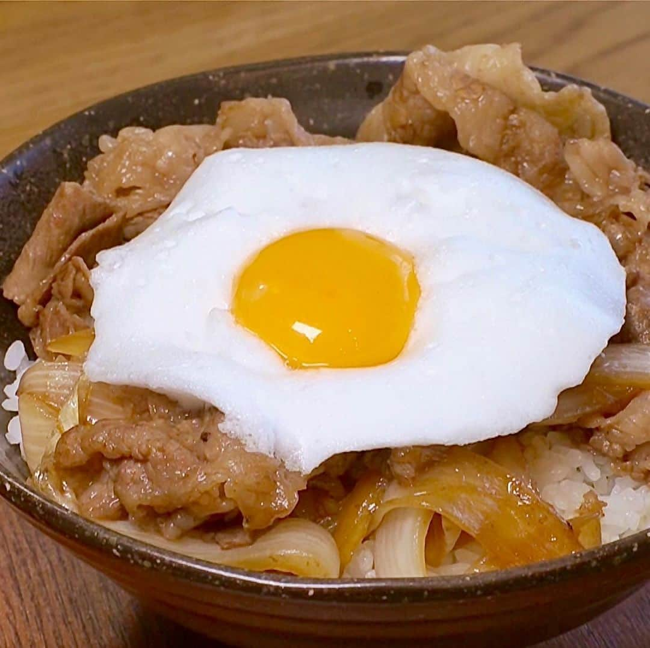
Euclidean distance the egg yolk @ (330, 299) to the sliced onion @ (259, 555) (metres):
0.058
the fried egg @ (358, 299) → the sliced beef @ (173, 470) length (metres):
0.056
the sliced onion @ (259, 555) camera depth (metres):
0.269
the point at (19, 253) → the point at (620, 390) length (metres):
0.148
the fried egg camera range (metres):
0.294
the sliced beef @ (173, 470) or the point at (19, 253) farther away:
point at (19, 253)
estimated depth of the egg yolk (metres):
0.293
